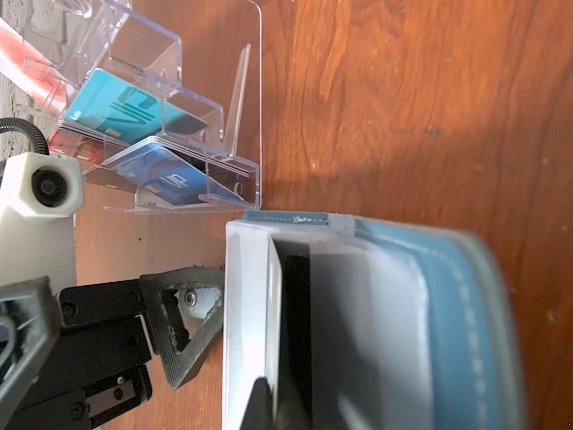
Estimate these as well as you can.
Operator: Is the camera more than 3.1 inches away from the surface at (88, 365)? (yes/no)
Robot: yes
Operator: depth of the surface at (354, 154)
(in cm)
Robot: Approximately 13.3 centimeters.
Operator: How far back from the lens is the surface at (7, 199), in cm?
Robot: Depth: 16.9 centimeters.
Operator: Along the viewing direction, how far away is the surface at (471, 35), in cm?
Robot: Roughly 10.1 centimeters.
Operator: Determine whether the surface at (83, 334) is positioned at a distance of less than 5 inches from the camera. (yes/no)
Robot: no
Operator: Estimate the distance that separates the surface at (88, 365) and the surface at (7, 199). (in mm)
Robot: I get 91 millimeters.
